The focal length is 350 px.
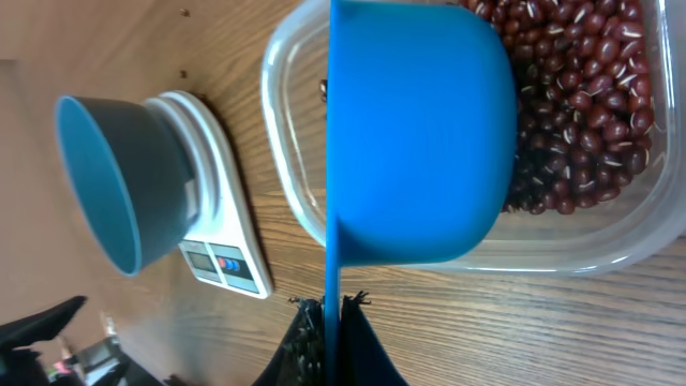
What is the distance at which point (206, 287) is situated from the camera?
0.47m

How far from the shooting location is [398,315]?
25.7 cm

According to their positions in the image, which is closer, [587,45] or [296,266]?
[587,45]

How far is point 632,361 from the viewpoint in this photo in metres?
0.17

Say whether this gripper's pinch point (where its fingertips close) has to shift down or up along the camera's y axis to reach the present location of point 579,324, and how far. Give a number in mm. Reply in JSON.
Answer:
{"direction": "down", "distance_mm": 34}

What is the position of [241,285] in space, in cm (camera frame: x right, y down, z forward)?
(-10.5, 10.1, 37.1)

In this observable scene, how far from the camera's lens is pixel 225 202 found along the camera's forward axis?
32.6 cm

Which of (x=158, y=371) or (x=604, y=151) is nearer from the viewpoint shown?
(x=604, y=151)

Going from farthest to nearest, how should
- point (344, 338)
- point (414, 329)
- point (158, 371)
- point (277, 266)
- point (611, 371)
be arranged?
1. point (158, 371)
2. point (277, 266)
3. point (414, 329)
4. point (611, 371)
5. point (344, 338)

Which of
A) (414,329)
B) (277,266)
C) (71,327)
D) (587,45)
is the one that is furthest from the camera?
(71,327)

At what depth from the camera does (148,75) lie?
0.41 m

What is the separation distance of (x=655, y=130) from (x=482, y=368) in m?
0.17

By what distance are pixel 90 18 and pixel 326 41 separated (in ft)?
1.60

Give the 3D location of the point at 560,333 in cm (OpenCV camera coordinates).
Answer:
(11.8, 7.6, 18.4)

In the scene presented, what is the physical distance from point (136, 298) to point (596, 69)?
2.795ft

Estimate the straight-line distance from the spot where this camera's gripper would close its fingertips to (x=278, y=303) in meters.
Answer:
0.29

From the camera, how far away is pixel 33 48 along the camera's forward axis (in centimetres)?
70.8

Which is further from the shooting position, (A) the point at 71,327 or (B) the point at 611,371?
(A) the point at 71,327

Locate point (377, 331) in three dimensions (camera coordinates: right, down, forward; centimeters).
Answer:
(3.0, 11.2, 27.6)

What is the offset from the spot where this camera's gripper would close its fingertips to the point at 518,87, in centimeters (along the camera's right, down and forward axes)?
(6.8, -7.4, 3.7)

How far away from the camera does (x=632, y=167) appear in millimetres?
112

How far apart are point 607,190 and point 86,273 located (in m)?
1.19

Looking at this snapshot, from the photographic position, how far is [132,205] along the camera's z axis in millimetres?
258

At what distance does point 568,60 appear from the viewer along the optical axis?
0.388ft

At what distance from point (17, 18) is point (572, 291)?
0.94m

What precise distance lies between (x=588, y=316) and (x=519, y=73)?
5.08 inches

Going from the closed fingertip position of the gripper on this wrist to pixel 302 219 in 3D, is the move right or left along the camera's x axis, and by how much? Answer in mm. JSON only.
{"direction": "left", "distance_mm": 19}
